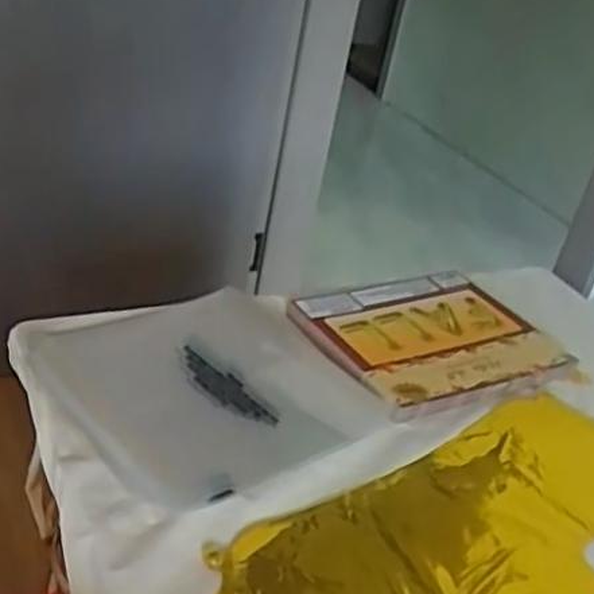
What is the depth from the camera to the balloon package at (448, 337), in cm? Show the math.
Opposite edges: (288, 305), (574, 365)
Physical span across the view ≈ 25.5 cm
Span in pixels = sqrt((574 - 288)^2 + (365 - 305)^2) = 292 px
Focal length ≈ 860 px
Depth = focal length * physical span / span in pixels = 860 * 25.5 / 292 = 75.1 cm
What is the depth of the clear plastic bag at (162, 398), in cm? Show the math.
Opposite edges: (77, 424), (281, 333)
Physical span across the view ≈ 17.7 cm
Span in pixels = sqrt((281 - 77)^2 + (424 - 333)^2) = 223 px
Depth = focal length * physical span / span in pixels = 860 * 17.7 / 223 = 68.3 cm
